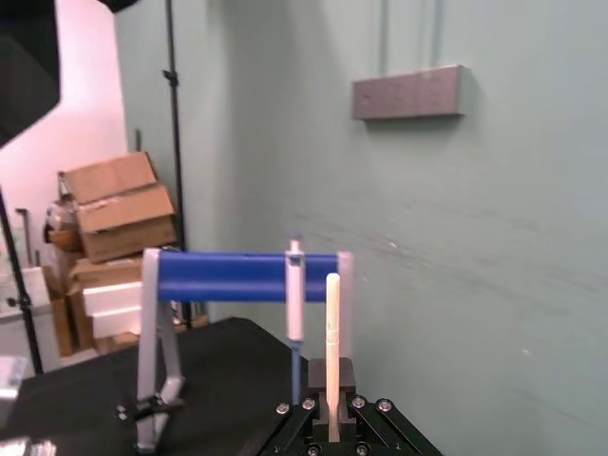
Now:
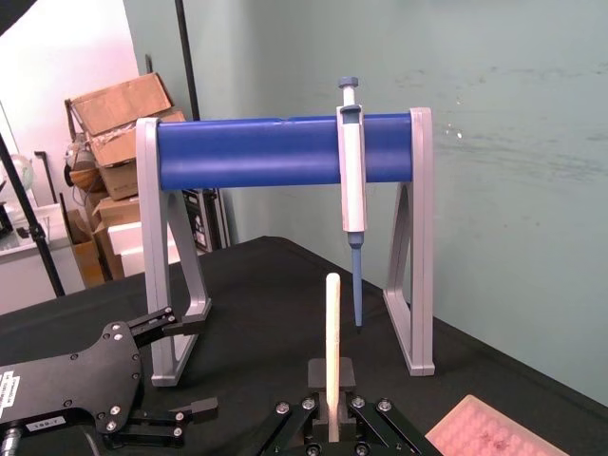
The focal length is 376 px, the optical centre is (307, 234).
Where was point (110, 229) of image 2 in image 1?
[85, 291]
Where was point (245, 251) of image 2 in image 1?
[215, 331]
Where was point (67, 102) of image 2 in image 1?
[61, 173]
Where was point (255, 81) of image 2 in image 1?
[233, 171]
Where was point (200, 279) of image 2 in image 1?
[177, 361]
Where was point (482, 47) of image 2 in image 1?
[407, 184]
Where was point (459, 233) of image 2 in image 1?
[393, 321]
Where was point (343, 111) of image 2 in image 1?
[289, 257]
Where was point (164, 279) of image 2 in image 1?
[153, 368]
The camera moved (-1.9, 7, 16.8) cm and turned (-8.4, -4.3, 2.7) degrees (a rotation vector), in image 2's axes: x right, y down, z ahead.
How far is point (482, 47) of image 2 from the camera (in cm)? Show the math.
In image 1: (407, 184)
Lens distortion: small
With the camera's turn undone = (407, 184) rotated by (8.4, 4.3, -2.7) degrees = (438, 119)
Shift in y = 119 - 47 = 72 px
Pixels from centre = 119 - 234 = -115 px
Depth = (focal length * move down - pixels from centre * move ahead) / shift = (376 * 7 - (-115) * 16.8) / 72 = (2632 - (-1932)) / 72 = 4564 / 72 = 63.4 cm
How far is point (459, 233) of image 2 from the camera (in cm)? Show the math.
In image 1: (393, 321)
Lens distortion: small
With the camera's turn undone = (393, 321) rotated by (8.4, 4.3, -2.7) degrees = (424, 261)
Shift in x = 424 - 459 = -35 px
Pixels from centre = 424 - 307 = 117 px
Depth = (focal length * move right - pixels from centre * move ahead) / shift = (376 * (-1.9) - 117 * 16.8) / (-35) = (-714.4 - 1965.6) / (-35) = -2680 / (-35) = 76.6 cm
